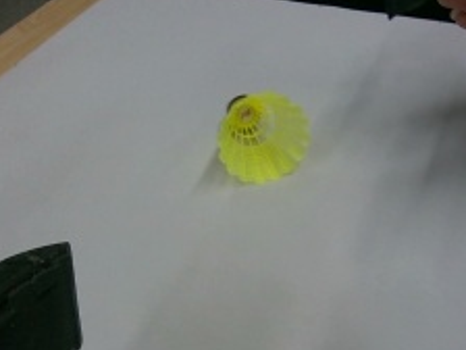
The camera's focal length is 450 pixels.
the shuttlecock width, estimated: 7 cm
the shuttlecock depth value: 32 cm
